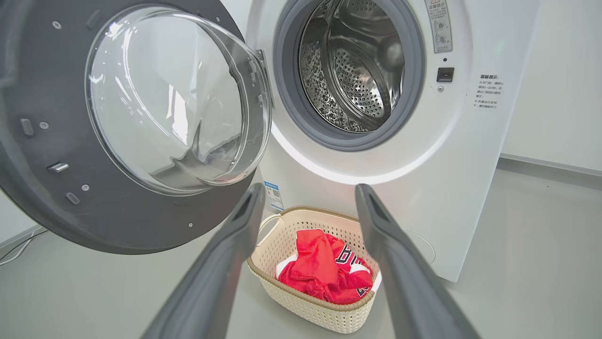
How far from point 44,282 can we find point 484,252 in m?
1.256

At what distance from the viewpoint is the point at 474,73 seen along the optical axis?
29.3cm

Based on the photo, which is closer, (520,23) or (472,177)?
(520,23)

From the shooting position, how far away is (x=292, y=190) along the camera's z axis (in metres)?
0.646

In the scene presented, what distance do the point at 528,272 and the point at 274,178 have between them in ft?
2.139

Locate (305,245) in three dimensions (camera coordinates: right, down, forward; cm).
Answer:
(1.3, 12.8, 52.3)

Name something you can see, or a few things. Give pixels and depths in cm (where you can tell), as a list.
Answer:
- basket [311, 306]: 40.1 cm
- steel drum [357, 71]
- clothes [325, 272]: 45.0 cm

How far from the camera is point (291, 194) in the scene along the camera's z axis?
0.662 meters

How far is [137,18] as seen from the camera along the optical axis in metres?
0.261

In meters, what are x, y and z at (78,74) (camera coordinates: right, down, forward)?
(-0.226, -0.117, 0.224)

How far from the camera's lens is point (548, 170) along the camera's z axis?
783mm

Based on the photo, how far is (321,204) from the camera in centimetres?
60.2

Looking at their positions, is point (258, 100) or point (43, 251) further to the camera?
point (43, 251)

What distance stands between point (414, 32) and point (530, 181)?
78.4 cm

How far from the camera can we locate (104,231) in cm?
25.3

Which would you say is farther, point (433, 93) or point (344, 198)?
point (344, 198)

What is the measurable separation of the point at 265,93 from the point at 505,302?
65.5 centimetres

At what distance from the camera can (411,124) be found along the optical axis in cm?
39.2
